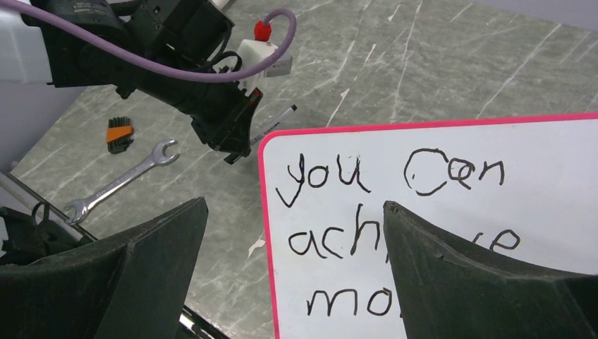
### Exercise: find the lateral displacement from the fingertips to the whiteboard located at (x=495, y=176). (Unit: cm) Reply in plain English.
Best guess: 19.1 cm to the right.

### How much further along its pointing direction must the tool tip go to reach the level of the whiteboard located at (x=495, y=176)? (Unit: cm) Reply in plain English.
Looks like 10.3 cm.

